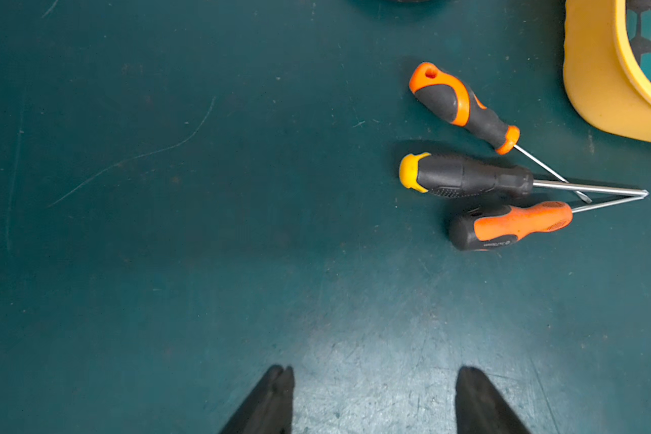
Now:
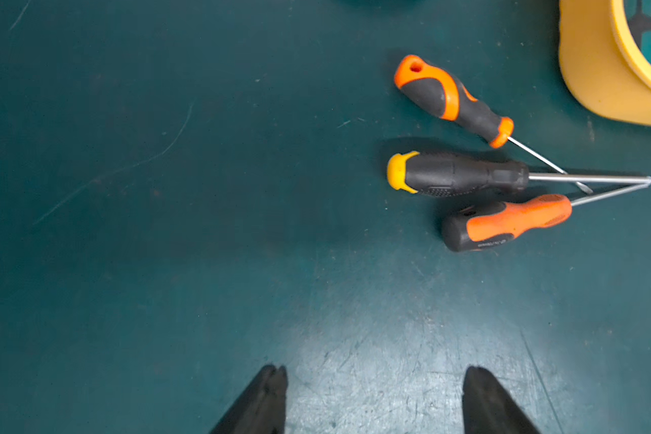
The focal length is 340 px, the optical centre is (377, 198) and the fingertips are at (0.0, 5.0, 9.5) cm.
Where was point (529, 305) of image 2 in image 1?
[529, 307]
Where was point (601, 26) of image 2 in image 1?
[605, 45]
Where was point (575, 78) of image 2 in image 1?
[578, 93]
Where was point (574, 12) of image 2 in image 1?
[579, 32]
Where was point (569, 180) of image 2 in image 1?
[570, 188]
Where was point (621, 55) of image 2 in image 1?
[623, 73]
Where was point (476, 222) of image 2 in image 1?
[482, 222]
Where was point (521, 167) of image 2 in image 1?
[526, 173]
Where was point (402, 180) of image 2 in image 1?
[413, 179]
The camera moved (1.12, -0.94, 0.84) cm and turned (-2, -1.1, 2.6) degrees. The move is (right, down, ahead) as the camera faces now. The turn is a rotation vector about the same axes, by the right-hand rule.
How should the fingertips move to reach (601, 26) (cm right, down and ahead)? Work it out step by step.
Same point in image 1: (605, 45)
Lens distortion: small
Corrected for the turn = (605, 45) rotated by (2, 1.1, -2.6) degrees = (611, 18)
Parallax in x = 611 - 601 = 10 px
Pixels from centre = 611 - 377 = 234 px
Depth = (focal length · move right - pixels from centre · move ahead) / parallax = (340 · 1.12 - 234 · 0.84) / 10 = (380.8 - 196.56) / 10 = 184.24 / 10 = 18.4 cm
Right of the camera ≈ 12.2 cm
Down from the camera ≈ -8.7 cm
Offset = (right, down, depth) - fingertips = (12.2, -8.7, 18.4) - (0.0, 5.0, 9.5) = (12.2, -13.7, 8.9) cm
Would the fingertips close on that exact spot? no
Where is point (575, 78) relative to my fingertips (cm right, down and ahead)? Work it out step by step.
Same point in image 1: (578, 93)
Lens distortion: small
Corrected for the turn = (578, 93) rotated by (2, 1.1, -2.6) degrees = (584, 69)
Parallax in x = 584 - 575 = 9 px, too small to triangulate
Depth by eye ≈ 21.7 cm
Right of the camera ≈ 12.7 cm
Down from the camera ≈ -7.2 cm
Offset = (right, down, depth) - fingertips = (12.7, -7.2, 21.7) - (0.0, 5.0, 9.5) = (12.7, -12.2, 12.2) cm
Would the fingertips close on that exact spot? no
